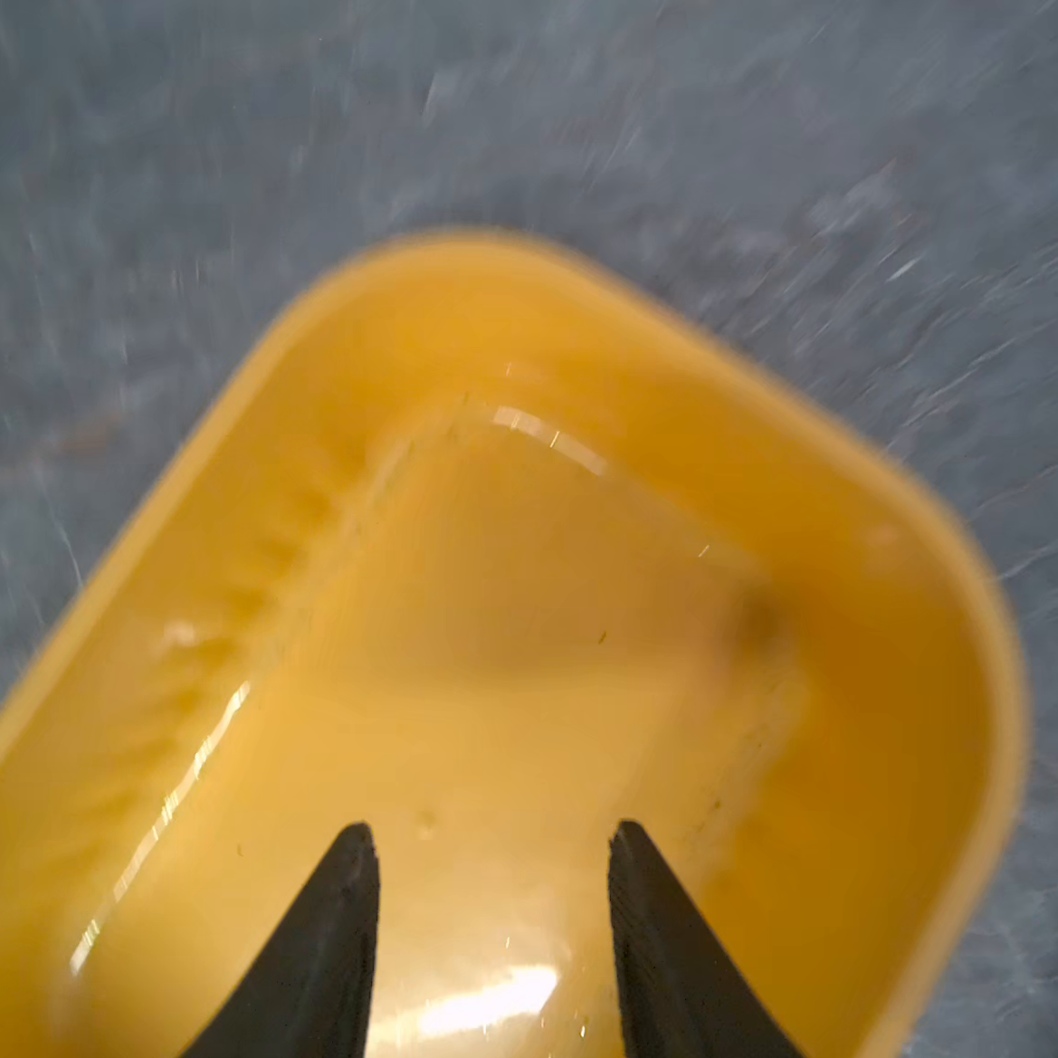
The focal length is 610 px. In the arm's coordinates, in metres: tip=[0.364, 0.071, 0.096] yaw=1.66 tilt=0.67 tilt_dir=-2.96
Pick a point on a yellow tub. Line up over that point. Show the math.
Yellow tub: pixel (514, 586)
Where the gripper would land: (522, 776)
Error right in the picture: about -0.002 m
Error up in the picture: about 0.051 m
Picture right, in the arm's axes = (cos(yaw), sin(yaw)) = (cos(1.66), sin(1.66)) = (-0.089, 0.996)
Picture up, in the arm's axes = (-sin(yaw), cos(yaw)) = (-0.996, -0.089)
Move = error right * picture right + error up * picture up = -0.002 * (-0.089, 0.996) + 0.051 * (-0.996, -0.089) = (-0.051, -0.007) m
Target = tip + move = (0.364, 0.071) + (-0.051, -0.007) = (0.313, 0.064) m
Distance to move = sqrt((-0.051)^2 + (-0.007)^2) = 0.051 m
Lined up already (within 0.02 m)? 0.051 >= 0.02, so no
